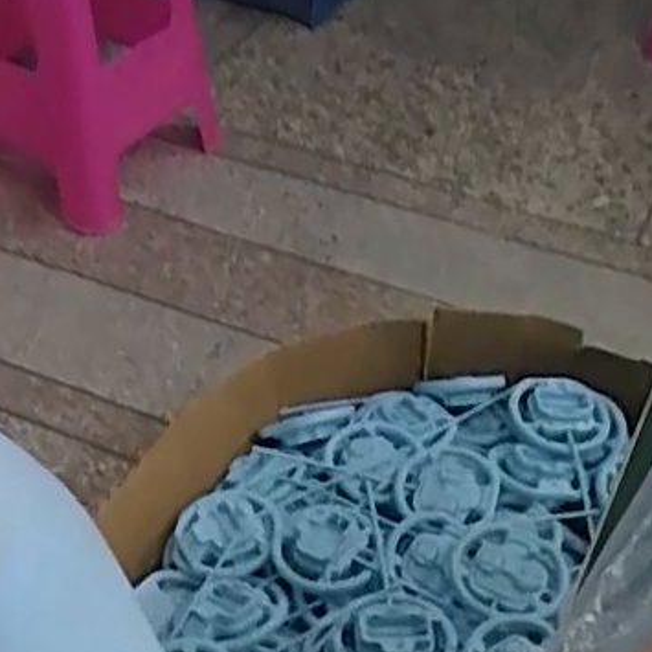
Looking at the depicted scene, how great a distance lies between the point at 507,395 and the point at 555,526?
0.570 feet

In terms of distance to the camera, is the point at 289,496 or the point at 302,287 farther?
the point at 302,287

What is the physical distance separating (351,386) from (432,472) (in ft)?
0.562

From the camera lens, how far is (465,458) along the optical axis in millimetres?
1028

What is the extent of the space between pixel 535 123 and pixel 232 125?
529mm

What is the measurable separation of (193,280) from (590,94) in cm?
78.2

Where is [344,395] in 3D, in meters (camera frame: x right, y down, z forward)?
(0.020, 0.077, 1.139)

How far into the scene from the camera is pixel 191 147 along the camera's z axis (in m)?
1.804

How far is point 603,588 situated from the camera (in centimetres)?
37.8

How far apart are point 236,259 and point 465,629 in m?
0.885

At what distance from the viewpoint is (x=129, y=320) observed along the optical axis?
5.227ft

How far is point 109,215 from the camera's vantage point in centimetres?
170.3

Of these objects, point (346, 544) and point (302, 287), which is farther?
point (302, 287)

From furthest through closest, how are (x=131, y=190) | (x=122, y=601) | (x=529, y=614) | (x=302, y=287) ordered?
(x=131, y=190)
(x=302, y=287)
(x=529, y=614)
(x=122, y=601)

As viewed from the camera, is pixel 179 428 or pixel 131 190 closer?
pixel 179 428

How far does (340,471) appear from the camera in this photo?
1.023 meters

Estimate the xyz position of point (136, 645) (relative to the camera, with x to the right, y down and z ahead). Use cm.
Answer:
(-5.8, 9.8, 31.2)

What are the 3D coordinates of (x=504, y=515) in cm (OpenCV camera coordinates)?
(16.8, 17.8, 97.3)

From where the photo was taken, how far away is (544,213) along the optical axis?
1.723 m

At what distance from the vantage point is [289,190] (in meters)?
1.725

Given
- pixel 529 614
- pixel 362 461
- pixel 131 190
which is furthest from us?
pixel 131 190

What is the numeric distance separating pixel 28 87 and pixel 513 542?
1.117m

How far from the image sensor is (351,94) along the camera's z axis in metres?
1.931
